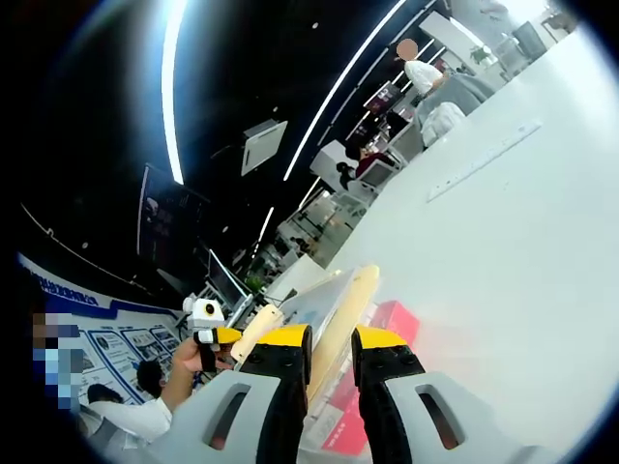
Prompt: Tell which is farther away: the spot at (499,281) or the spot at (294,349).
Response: The spot at (499,281)

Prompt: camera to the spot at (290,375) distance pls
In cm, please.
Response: 6.3 cm

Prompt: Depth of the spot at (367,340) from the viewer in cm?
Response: 8.4 cm

